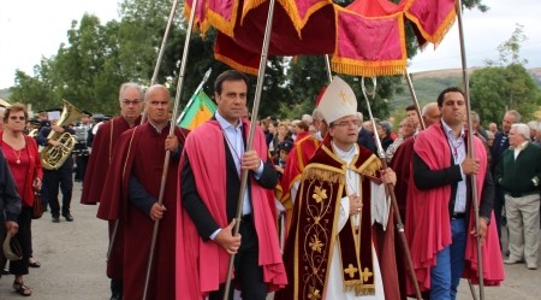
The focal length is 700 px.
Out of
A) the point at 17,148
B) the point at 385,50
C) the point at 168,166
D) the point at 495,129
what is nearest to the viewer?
the point at 385,50

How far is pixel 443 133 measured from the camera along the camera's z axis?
540cm

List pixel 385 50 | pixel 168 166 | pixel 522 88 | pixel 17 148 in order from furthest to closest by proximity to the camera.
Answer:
pixel 522 88
pixel 17 148
pixel 168 166
pixel 385 50

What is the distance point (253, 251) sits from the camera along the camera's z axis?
457 centimetres

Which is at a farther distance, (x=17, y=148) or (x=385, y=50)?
(x=17, y=148)

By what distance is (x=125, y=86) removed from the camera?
6824 millimetres

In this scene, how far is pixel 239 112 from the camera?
4626 mm

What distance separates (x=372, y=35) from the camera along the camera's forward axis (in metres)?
4.75

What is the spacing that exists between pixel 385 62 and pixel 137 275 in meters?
2.61

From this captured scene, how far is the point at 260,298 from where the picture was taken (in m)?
4.51

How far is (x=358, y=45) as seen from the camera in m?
4.74

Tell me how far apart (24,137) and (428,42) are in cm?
432

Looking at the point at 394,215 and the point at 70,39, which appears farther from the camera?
the point at 70,39

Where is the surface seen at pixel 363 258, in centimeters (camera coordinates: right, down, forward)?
(66, 77, 499)

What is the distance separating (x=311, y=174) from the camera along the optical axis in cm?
504

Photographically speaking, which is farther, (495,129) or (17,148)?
(495,129)

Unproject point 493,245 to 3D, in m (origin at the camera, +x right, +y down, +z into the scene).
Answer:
(1.75, 0.74, 5.51)

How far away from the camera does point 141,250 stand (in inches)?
224

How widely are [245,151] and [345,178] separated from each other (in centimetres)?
82

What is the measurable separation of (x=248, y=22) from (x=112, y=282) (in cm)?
279

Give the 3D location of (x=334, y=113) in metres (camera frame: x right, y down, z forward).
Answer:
(0.46, -0.26, 4.98)

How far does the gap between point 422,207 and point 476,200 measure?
40 cm

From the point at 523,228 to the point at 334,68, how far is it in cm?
579
